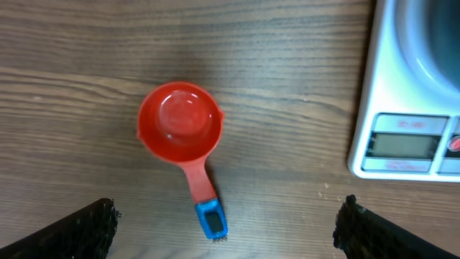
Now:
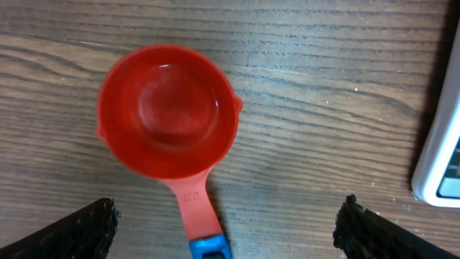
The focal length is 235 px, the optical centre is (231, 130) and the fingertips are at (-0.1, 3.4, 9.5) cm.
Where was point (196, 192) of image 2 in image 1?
[198, 171]
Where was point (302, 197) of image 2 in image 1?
[272, 175]
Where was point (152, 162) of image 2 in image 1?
[170, 152]
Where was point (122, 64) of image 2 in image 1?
[152, 94]
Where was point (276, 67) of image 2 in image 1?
[249, 87]
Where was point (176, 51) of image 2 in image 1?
[184, 86]
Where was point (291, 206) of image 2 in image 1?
[264, 182]
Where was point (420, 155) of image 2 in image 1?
[352, 143]
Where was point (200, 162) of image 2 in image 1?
[200, 152]
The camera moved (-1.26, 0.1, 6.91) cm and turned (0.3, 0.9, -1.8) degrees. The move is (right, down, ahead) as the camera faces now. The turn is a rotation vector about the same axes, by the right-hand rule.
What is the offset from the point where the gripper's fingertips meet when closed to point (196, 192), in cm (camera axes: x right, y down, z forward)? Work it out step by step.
In image 1: (198, 171)
Lens distortion: small
Without the rotation = (198, 171) rotated by (-0.3, -0.9, 1.8) degrees = (193, 171)
Parallax in y = 171 − 192 = -21 px
Pixels from centre = 171 − 130 = 41 px
Depth = (focal length × move down − pixels from centre × move ahead) ÷ parallax = (235 × 0.1 − 41 × 6.91) ÷ (-21) = (23.5 − 283.31) ÷ (-21) = -259.81 ÷ (-21) = 12.4 cm
Right of the camera = (x − centre x) × depth ÷ focal length = (196 − 231) × 12.4 ÷ 235 = -1.8 cm
Down from the camera = (y − centre y) × depth ÷ focal length = (192 − 130) × 12.4 ÷ 235 = 3.3 cm
From the fingertips = (right, down, depth) − fingertips = (-1.8, 3.3, 12.4) − (-0.1, 3.4, 9.5) = (-1.7, -0.1, 2.9) cm
If I closed now, would that point be between the fingertips? no
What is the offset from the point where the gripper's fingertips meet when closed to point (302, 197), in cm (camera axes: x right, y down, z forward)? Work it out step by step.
In image 1: (272, 175)
Lens distortion: small
Without the rotation = (272, 175) rotated by (-0.3, -0.9, 1.8) degrees = (267, 177)
Parallax in x = 267 − 302 = -35 px
Pixels from centre = 267 − 231 = 36 px
Depth = (focal length × move right − pixels from centre × move ahead) ÷ parallax = (235 × (-1.26) − 36 × 6.91) ÷ (-35) = (-296.1 − 248.76) ÷ (-35) = -544.86 ÷ (-35) = 15.6 cm
Right of the camera = (x − centre x) × depth ÷ focal length = (302 − 231) × 15.6 ÷ 235 = 4.7 cm
Down from the camera = (y − centre y) × depth ÷ focal length = (197 − 130) × 15.6 ÷ 235 = 4.4 cm
From the fingertips = (right, down, depth) − fingertips = (4.7, 4.4, 15.6) − (-0.1, 3.4, 9.5) = (4.8, 1.0, 6.1) cm
If I closed now, would that point be between the fingertips? no
